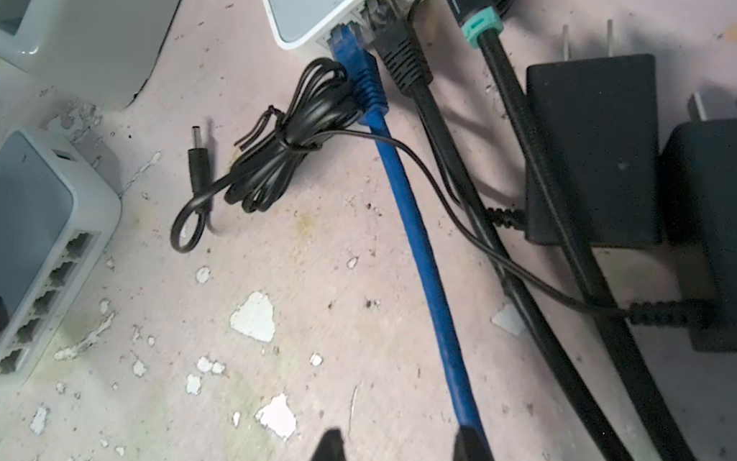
Measured from the camera, pixel 488,389 is 0.16 m away.
Pixel 688,140 lies at a distance from pixel 114,53 of about 0.23 m.
Of the two, pixel 647,218 and pixel 83,226, the farther is pixel 83,226.
The Euclidean distance from pixel 647,218 to pixel 83,226 measures 0.22 m.
As far as I can tell, pixel 214,160 is 0.22 m from the camera.
Measured from the camera, the closer of pixel 114,53 and pixel 688,140 is pixel 688,140.
The distance from the camera to pixel 27,215 comes out to 0.23 m.
Measured point to point, pixel 214,160 and pixel 488,389 are 0.14 m apart.
